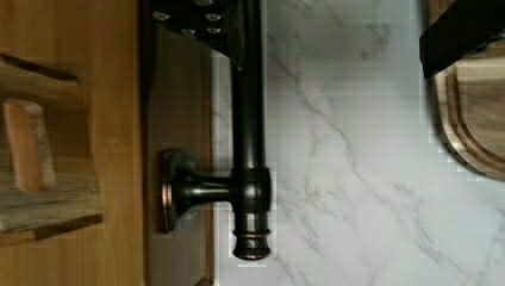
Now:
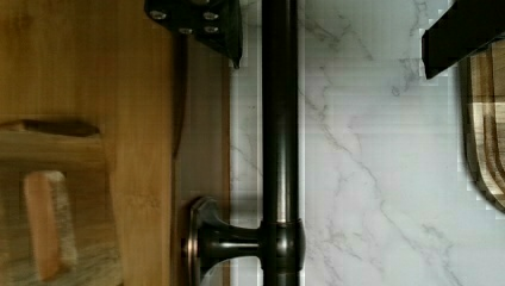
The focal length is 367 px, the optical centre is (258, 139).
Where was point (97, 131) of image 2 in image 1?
[74, 78]
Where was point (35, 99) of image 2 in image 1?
[21, 53]
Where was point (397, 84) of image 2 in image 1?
[366, 49]
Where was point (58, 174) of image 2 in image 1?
[38, 108]
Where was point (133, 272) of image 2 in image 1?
[109, 204]
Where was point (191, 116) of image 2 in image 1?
[164, 70]
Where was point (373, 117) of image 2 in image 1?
[344, 81]
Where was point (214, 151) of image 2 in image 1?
[193, 113]
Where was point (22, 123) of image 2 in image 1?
[1, 57]
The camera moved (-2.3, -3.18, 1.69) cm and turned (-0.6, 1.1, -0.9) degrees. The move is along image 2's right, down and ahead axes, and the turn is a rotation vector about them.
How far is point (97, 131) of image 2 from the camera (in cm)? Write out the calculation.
Same point in image 1: (74, 78)
Lens distortion: small
With the camera's turn undone = (74, 78) rotated by (0.6, -1.1, 0.9) degrees = (66, 70)
Disparity in y = 70 - 131 = -61 px
Pixels from centre = 70 - 139 = -69 px
Depth = (focal length · move down - pixels from centre · move ahead) / disparity = (367 · (-3.18) - (-69) · 1.69) / (-61) = (-1167.06 - (-116.61)) / (-61) = -1050.45 / (-61) = 17.2 cm
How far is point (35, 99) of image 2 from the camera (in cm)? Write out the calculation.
Same point in image 1: (21, 53)
Lens distortion: small
With the camera's turn undone = (21, 53) rotated by (0.6, -1.1, 0.9) degrees = (12, 44)
Disparity in y = 44 - 99 = -55 px
Pixels from centre = 44 - 139 = -95 px
Depth = (focal length · move down - pixels from centre · move ahead) / disparity = (367 · (-3.18) - (-95) · 1.69) / (-55) = (-1167.06 - (-160.55)) / (-55) = -1006.51 / (-55) = 18.3 cm
